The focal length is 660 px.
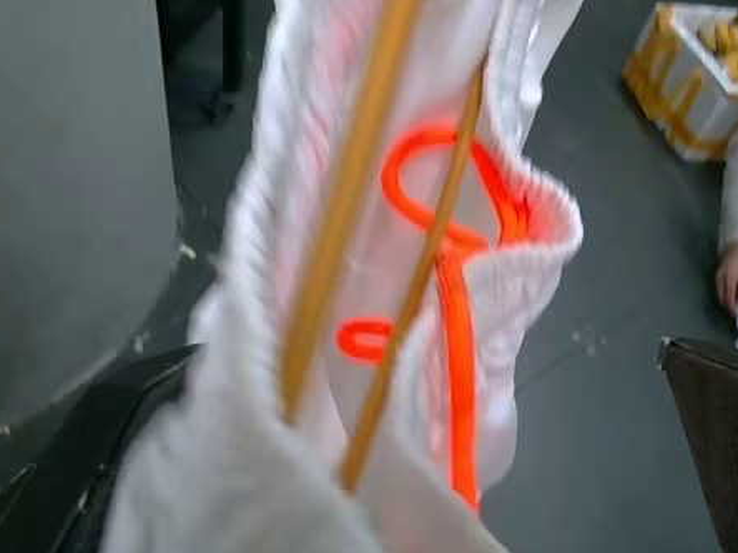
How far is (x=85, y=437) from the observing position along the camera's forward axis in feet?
0.228

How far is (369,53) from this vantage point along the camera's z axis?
0.086 m

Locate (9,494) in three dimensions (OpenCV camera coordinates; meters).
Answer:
(-0.036, 0.022, 0.064)

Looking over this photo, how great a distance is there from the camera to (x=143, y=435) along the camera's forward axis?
0.071 m

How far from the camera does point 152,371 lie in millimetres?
79

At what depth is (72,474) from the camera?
65 mm

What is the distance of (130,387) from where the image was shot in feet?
0.248

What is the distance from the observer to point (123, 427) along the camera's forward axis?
0.070 meters

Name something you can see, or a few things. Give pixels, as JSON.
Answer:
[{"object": "floor", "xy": [615, 254]}]

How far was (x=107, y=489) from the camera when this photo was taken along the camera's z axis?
6.4 centimetres
